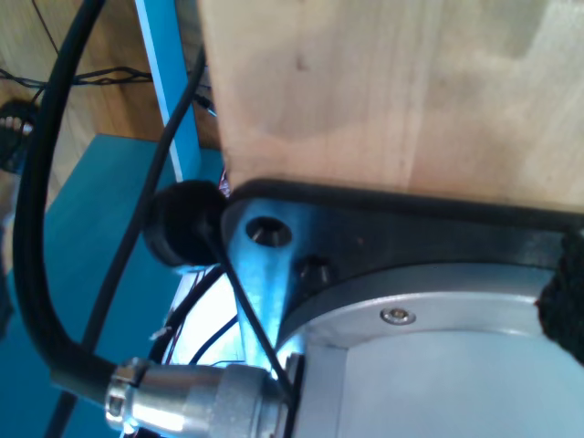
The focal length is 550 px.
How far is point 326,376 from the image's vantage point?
0.477 ft

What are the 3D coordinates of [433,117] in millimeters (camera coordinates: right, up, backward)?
(28, 21, -109)

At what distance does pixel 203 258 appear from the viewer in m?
0.146

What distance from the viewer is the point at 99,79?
1232mm

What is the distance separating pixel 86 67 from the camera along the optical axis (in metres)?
1.208

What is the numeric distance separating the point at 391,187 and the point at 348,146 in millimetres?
15

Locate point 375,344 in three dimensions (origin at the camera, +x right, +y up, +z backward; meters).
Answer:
(0.022, -0.031, -0.140)

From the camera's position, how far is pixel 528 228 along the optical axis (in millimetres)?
121

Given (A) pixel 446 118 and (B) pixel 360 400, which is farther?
(B) pixel 360 400

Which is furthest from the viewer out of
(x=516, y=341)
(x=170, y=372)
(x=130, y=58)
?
(x=130, y=58)

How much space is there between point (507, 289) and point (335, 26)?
6.8 cm

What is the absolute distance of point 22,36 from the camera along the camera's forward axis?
1.101m

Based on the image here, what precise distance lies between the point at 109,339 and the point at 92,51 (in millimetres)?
595

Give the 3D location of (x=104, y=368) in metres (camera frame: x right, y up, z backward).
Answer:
(-0.053, -0.042, -0.160)

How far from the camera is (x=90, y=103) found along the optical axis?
129.3cm

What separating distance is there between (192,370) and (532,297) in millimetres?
92

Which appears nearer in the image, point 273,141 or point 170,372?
point 273,141

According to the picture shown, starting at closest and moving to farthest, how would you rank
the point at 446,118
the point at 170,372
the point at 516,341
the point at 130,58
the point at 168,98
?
the point at 446,118
the point at 516,341
the point at 170,372
the point at 168,98
the point at 130,58

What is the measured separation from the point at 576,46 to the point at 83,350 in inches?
5.83

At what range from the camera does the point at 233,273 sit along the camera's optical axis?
0.143 metres

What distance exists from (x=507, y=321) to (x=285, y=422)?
59 mm

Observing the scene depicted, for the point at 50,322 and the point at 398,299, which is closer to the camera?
the point at 398,299

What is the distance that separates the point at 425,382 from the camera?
0.126 m
